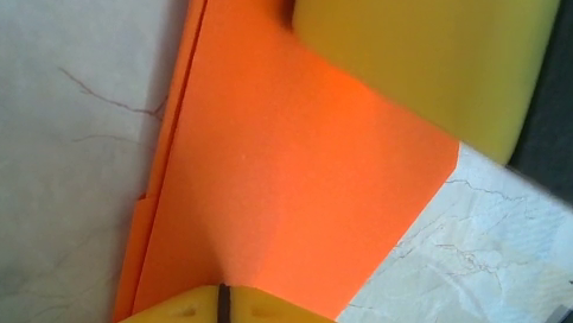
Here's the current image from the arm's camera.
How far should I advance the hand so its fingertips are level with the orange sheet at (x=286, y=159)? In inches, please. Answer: Roughly 0.5 in
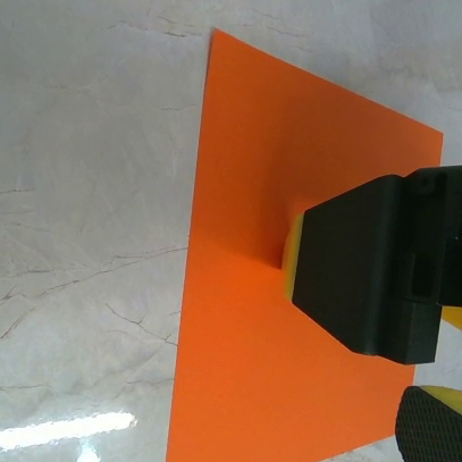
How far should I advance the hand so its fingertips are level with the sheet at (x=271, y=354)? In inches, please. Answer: Roughly 3.8 in
